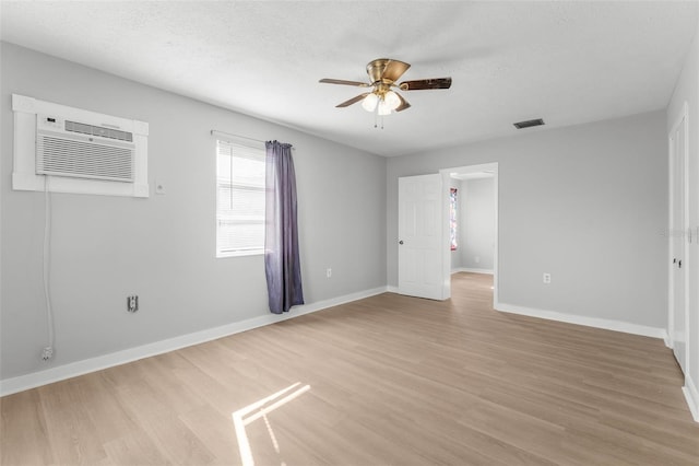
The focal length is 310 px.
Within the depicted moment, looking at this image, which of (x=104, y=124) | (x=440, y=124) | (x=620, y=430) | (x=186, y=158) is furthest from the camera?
(x=440, y=124)

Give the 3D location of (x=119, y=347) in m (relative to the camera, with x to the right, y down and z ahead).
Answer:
(-2.04, 1.01, 2.79)

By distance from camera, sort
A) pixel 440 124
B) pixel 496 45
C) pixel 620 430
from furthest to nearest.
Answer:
pixel 440 124 → pixel 496 45 → pixel 620 430

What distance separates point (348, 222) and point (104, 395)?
145 inches

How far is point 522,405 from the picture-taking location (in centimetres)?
214

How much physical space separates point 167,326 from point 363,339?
1.98 metres

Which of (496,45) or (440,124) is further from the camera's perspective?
(440,124)

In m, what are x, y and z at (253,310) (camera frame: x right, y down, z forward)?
(-1.16, 0.94, 3.83)

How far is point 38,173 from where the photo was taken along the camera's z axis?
2.38 meters

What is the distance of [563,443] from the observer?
176cm

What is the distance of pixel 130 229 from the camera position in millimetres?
2861

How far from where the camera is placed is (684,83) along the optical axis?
99.6 inches

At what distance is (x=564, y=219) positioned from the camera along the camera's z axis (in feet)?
13.6

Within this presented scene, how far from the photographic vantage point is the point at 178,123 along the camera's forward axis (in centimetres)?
320

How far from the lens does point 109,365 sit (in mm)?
2719

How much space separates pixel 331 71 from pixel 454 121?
194 centimetres

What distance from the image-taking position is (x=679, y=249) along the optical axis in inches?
109

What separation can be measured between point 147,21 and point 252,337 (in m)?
2.93

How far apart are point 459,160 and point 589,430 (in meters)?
3.98

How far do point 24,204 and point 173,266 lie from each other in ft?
3.85

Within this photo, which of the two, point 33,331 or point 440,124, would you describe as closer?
point 33,331

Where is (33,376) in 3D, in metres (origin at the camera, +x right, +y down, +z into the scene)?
(-2.37, 1.08, 2.36)

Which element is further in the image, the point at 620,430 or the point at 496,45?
the point at 496,45
